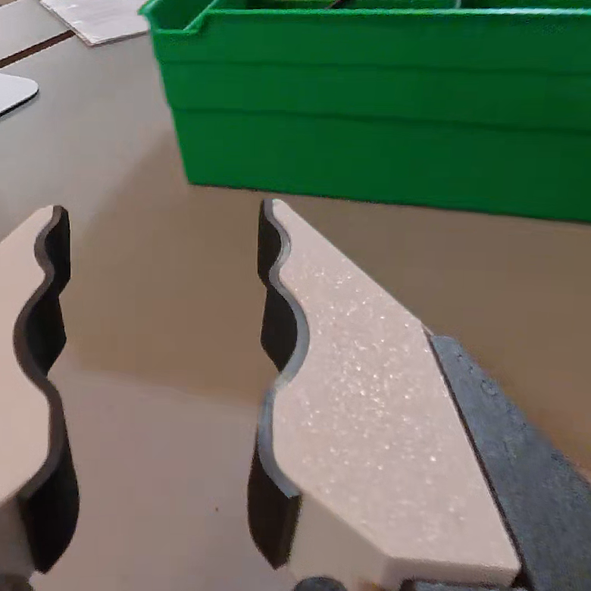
Operator: Depth of the spot at x=219, y=210 from the viewer?
A) 33.4 centimetres
B) 51.9 centimetres
Robot: A)
Operator: Which of these is closer to the viewer: the spot at x=361, y=193 or the spot at x=550, y=436?
A) the spot at x=550, y=436
B) the spot at x=361, y=193
Robot: A)
Operator: What's the distance to the spot at x=535, y=416 from the camera position?
A) 11.8 centimetres
B) 23.7 centimetres
Robot: B)
Operator: the spot at x=368, y=223 vs the spot at x=247, y=380, which is further away
A) the spot at x=368, y=223
B) the spot at x=247, y=380
Robot: A)
Operator: What distance is there between the spot at x=439, y=370 and the spot at x=219, y=210?
A) 14.0 centimetres
B) 25.6 centimetres
Robot: B)
Operator: From where this photo was taken, how far away is the spot at x=439, y=370?
A) 17.8 centimetres
B) 9.4 centimetres
Robot: B)
Operator: Say how far the spot at x=368, y=223 is from the spot at x=247, y=380.
A) 12.2 centimetres
B) 19.2 centimetres
Robot: A)
Operator: Distance between the spot at x=535, y=416 and the spot at x=361, y=193 please
A) 9.1 centimetres
B) 14.7 centimetres
Robot: B)
